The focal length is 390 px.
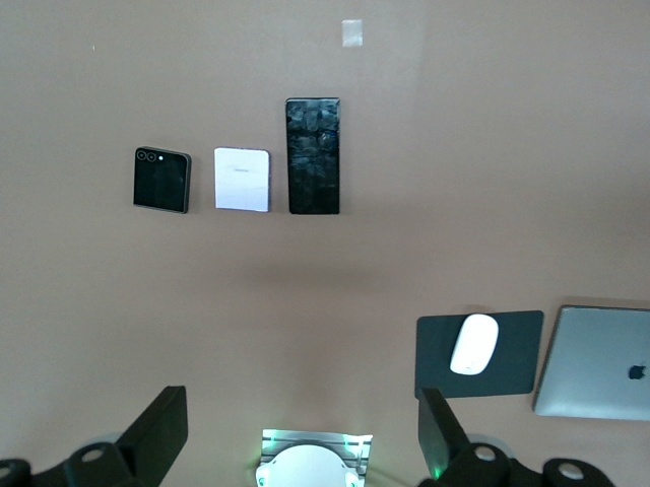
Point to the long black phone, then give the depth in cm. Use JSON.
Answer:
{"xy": [313, 157], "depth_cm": 53.8}

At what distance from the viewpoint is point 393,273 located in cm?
60.2

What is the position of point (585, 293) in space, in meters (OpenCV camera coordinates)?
(0.407, 0.072, 0.617)

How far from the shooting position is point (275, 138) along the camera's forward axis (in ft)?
1.768

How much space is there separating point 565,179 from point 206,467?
2.539 ft

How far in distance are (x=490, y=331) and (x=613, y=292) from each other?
0.675 feet

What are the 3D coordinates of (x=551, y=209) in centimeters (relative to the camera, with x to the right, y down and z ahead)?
(32.7, -5.6, 57.2)

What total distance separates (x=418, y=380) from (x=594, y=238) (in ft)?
1.156

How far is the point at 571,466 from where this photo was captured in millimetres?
96

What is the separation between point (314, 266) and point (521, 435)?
19.67 inches

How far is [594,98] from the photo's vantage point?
1.718 ft

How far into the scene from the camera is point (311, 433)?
69.9 centimetres

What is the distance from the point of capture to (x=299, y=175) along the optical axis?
54.6 cm

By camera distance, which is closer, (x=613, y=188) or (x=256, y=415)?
(x=613, y=188)

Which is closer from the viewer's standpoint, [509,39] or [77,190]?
[509,39]

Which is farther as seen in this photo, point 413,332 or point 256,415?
point 256,415

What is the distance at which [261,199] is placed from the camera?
0.557 metres

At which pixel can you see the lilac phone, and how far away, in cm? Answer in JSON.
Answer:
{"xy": [243, 180], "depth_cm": 54.9}

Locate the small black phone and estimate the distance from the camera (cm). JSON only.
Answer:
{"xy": [164, 180], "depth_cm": 54.1}

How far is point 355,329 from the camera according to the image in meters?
0.631
